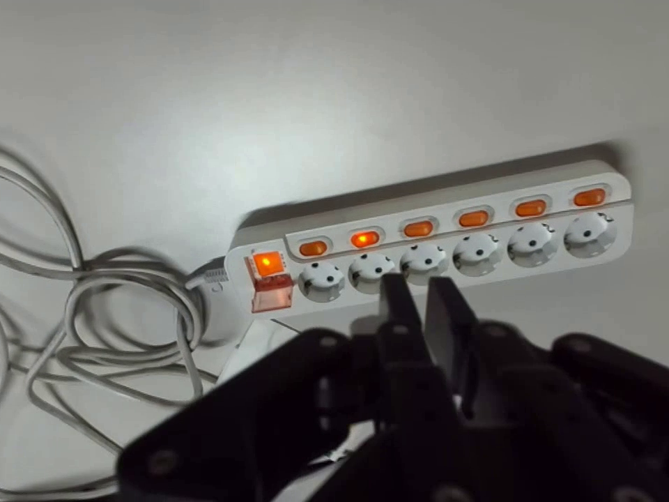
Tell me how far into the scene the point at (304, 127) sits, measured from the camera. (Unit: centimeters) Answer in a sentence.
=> Seen from the camera, the point at (304, 127) lies at a depth of 39.3 centimeters.
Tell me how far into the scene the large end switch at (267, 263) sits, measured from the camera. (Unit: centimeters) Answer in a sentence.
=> Seen from the camera, the large end switch at (267, 263) lies at a depth of 41.5 centimeters.
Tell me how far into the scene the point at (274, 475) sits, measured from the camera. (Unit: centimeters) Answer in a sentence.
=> Seen from the camera, the point at (274, 475) lies at a depth of 10.2 centimeters.
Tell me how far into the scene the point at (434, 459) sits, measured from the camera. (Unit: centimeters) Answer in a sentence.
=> Seen from the camera, the point at (434, 459) lies at a depth of 7.6 centimeters.
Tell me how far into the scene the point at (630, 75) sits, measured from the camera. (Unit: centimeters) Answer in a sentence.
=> Seen from the camera, the point at (630, 75) lies at a depth of 37.0 centimeters.
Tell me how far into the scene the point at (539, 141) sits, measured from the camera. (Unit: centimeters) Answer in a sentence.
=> Seen from the camera, the point at (539, 141) lies at a depth of 39.6 centimeters.
